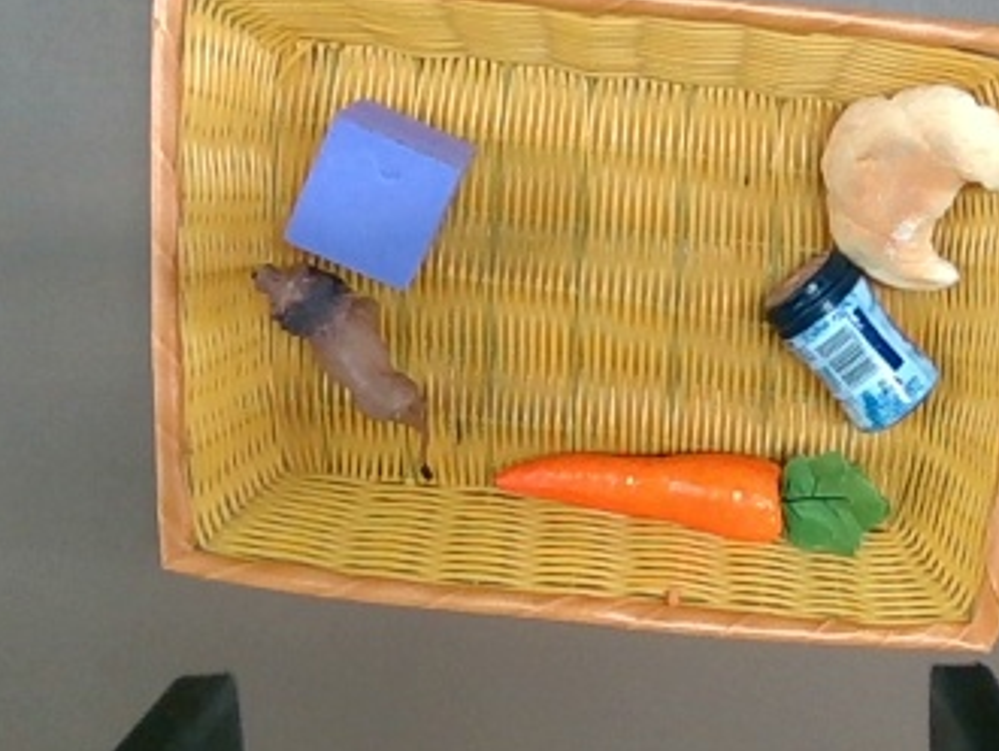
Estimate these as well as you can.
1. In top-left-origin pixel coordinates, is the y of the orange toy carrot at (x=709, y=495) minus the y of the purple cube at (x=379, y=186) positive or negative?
positive
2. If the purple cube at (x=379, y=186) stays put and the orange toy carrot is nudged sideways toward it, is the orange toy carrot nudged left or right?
left
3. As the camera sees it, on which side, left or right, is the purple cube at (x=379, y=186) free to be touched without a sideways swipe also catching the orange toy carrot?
left
